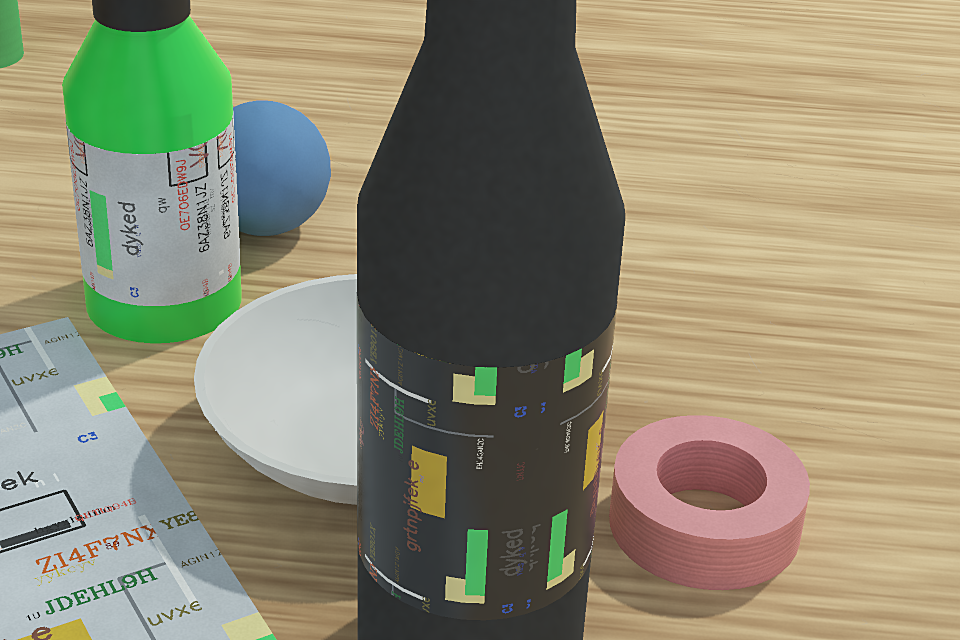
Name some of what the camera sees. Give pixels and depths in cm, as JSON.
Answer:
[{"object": "ball", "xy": [277, 167], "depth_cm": 59.9}]

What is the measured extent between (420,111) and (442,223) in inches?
0.94

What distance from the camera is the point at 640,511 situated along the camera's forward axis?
1.575 feet

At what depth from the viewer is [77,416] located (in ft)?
1.760

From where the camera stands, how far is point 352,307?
1.829 ft

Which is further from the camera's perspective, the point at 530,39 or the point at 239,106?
the point at 239,106

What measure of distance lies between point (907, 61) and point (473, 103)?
47.8 cm

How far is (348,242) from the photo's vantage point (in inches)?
24.77

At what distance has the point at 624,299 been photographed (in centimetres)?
60.5

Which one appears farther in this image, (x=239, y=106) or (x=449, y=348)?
(x=239, y=106)

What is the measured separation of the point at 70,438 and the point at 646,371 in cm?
18.8

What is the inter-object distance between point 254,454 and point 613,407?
0.423ft

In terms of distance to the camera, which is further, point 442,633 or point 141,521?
point 141,521

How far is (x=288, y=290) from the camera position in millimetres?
550

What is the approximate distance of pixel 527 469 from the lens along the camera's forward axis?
1.273 feet

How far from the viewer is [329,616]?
46.8cm

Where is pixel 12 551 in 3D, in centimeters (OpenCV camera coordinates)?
(-13.2, 6.6, 48.4)

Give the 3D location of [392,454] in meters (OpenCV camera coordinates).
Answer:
(-0.020, 0.031, 0.394)
